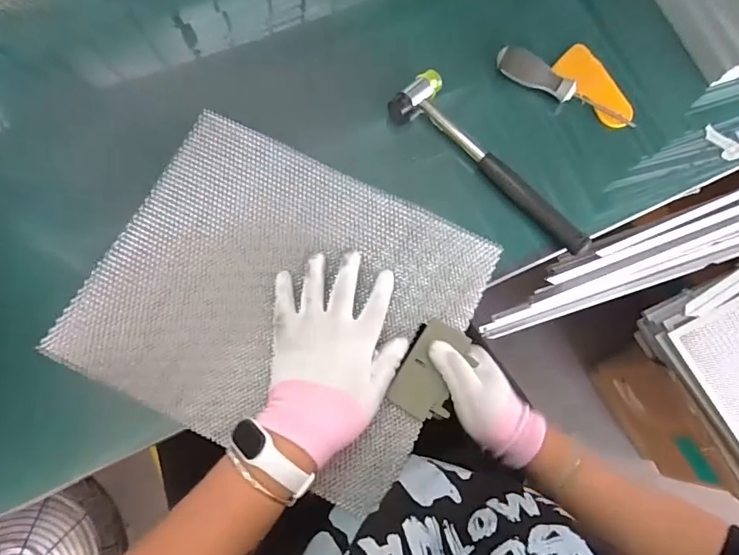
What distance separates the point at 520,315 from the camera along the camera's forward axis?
68.7 cm

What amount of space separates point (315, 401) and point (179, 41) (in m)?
1.064

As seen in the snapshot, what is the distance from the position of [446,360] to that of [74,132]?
3.278 feet

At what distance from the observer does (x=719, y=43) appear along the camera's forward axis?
487 millimetres

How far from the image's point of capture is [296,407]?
0.360m

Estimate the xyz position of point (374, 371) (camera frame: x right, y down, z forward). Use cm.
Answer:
(0.5, 8.0, 39.0)

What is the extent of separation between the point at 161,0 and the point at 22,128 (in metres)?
0.403

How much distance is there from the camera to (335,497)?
393mm

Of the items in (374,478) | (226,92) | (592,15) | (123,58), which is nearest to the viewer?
(374,478)

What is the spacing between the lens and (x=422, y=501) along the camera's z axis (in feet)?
1.060

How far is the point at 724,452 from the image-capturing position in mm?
671

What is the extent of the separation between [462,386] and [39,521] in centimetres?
86.2

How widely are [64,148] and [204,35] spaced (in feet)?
1.403

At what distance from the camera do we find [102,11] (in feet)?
3.067

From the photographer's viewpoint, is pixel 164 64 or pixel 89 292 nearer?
pixel 89 292

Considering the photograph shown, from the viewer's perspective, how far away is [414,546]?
29.2 centimetres

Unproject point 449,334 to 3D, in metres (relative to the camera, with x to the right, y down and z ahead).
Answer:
(0.074, 0.052, 0.421)

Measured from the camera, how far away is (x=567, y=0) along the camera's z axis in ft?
2.161

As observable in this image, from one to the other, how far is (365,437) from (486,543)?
0.491 feet

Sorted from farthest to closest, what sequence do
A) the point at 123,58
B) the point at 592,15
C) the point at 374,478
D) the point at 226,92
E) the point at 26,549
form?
the point at 226,92 > the point at 123,58 > the point at 26,549 > the point at 592,15 > the point at 374,478

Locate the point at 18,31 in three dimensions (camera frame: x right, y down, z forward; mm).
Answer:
(-630, -441, 822)

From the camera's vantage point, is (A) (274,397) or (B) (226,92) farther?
(B) (226,92)

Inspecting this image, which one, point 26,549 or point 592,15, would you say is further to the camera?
point 26,549
